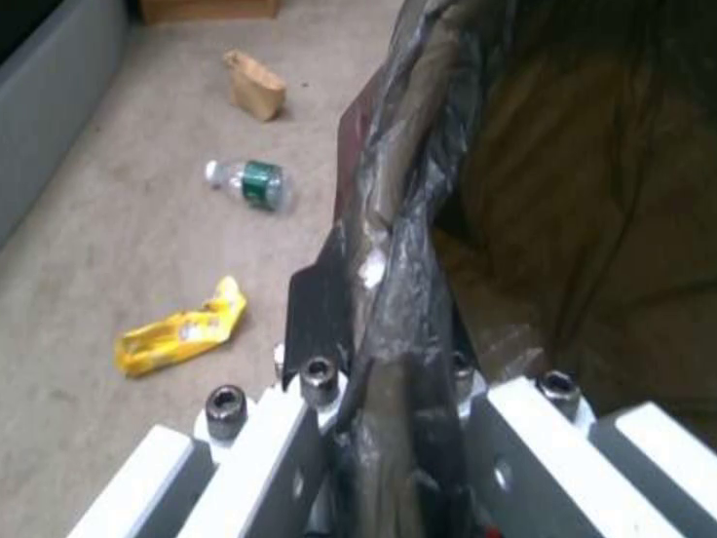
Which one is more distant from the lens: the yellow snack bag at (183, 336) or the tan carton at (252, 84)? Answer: The more distant is the tan carton.
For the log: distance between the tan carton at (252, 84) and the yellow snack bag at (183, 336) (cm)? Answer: ~50.5 centimetres
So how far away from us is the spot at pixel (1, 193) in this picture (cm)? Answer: 79.2 centimetres from the camera.
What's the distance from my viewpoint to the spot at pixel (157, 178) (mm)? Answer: 909 millimetres, roughly.
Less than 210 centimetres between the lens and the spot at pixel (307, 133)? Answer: yes
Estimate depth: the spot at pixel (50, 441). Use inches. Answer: 23.2 inches.
